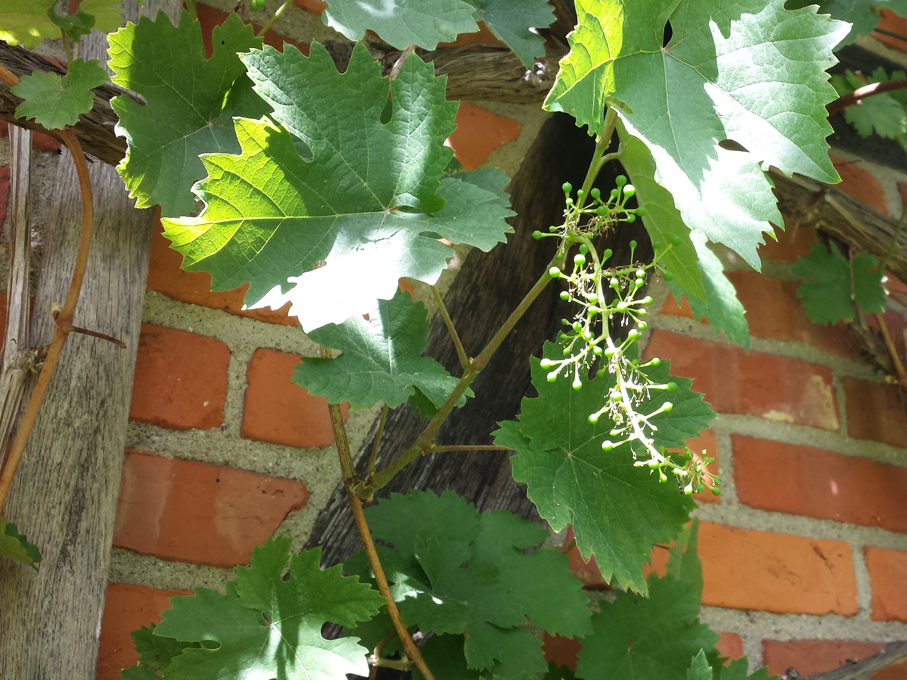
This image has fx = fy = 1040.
What's the depth to the grape leaf @ x=331, y=183? -> Around 0.499 m.
how far apart the grape leaf @ x=331, y=183 and the red brick @ x=830, y=485 -> Around 0.525 m.
Let's figure out how wide the grape leaf @ x=331, y=183 is. -> Around 0.142 m.
